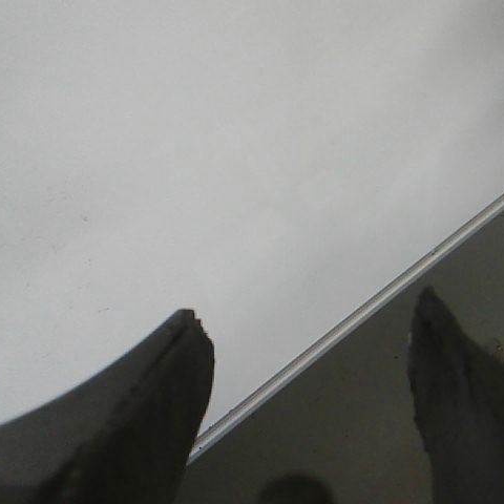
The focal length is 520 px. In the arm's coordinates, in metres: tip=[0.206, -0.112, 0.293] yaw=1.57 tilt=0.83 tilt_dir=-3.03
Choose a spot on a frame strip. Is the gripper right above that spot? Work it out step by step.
Frame strip: pixel (436, 257)
Spot straight below the gripper: (346, 480)
Gap right in the picture ≈ 0.092 m
Gap up in the picture ≈ 0.176 m
Picture right, in the arm's axes = (cos(yaw), sin(yaw)) = (cos(1.57), sin(1.57)) = (0.001, 1.000)
Picture up, in the arm's axes = (-sin(yaw), cos(yaw)) = (-1.000, 0.001)
Move = gap right * picture right + gap up * picture up = 0.092 * (0.001, 1.000) + 0.176 * (-1.000, 0.001) = (-0.176, 0.092) m
New position = tip + move = (0.206, -0.112) + (-0.176, 0.092) = (0.030, -0.020) m
Length of the move = sqrt((-0.176)^2 + 0.092^2) = 0.199 m
Lined up (within 0.02 m)? 0.199 >= 0.02, so no
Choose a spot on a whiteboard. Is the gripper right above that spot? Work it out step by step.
Whiteboard: pixel (234, 137)
Spot straight below the gripper: (346, 480)
Gap right in the picture ≈ -0.070 m
Gap up in the picture ≈ 0.201 m
Picture right, in the arm's axes = (cos(yaw), sin(yaw)) = (cos(1.57), sin(1.57)) = (0.001, 1.000)
Picture up, in the arm's axes = (-sin(yaw), cos(yaw)) = (-1.000, 0.001)
Move = gap right * picture right + gap up * picture up = -0.070 * (0.001, 1.000) + 0.201 * (-1.000, 0.001) = (-0.201, -0.070) m
New position = tip + move = (0.206, -0.112) + (-0.201, -0.070) = (0.005, -0.182) m
Length of the move = sqrt((-0.201)^2 + (-0.070)^2) = 0.213 m
Lined up (within 0.02 m)? 0.213 >= 0.02, so no
